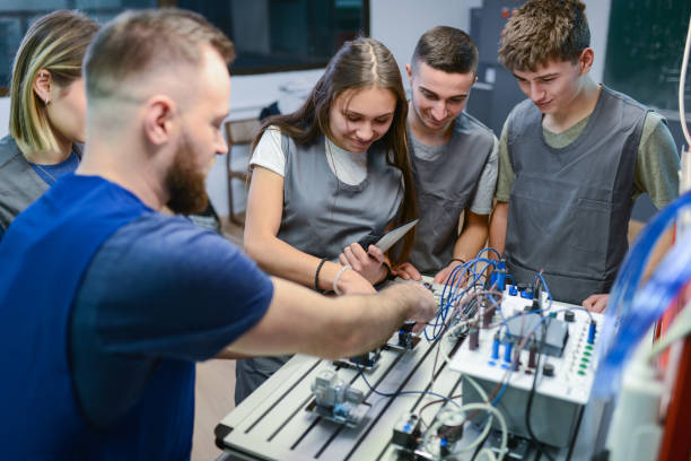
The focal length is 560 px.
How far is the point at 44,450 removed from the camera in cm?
80

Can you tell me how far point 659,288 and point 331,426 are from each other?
64 cm

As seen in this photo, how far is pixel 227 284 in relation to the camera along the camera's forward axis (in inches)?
30.7

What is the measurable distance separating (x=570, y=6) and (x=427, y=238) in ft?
2.52

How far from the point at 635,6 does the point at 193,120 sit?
12.4ft

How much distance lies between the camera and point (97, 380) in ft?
2.51

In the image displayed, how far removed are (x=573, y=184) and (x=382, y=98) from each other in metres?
0.64

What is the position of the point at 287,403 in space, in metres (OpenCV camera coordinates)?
(-0.11, 0.33, 1.08)

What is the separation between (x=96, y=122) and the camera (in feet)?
2.81

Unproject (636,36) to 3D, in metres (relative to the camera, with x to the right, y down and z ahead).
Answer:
(1.93, -1.29, 3.74)

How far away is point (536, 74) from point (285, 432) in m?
1.12

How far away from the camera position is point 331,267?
1416 millimetres

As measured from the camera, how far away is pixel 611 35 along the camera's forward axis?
3.88m

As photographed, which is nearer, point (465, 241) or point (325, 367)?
point (325, 367)

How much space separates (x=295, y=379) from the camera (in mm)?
1148

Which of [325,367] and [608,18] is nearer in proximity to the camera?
[325,367]

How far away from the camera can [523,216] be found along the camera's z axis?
1.74m

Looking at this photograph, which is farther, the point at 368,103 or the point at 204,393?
the point at 204,393

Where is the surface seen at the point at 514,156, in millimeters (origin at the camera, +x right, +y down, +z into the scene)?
(526, -230, 1757)

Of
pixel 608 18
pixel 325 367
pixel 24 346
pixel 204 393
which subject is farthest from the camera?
pixel 608 18

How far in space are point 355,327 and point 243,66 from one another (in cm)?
399

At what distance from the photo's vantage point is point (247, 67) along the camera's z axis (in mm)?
4441

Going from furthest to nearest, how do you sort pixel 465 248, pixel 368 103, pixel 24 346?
pixel 465 248 > pixel 368 103 > pixel 24 346
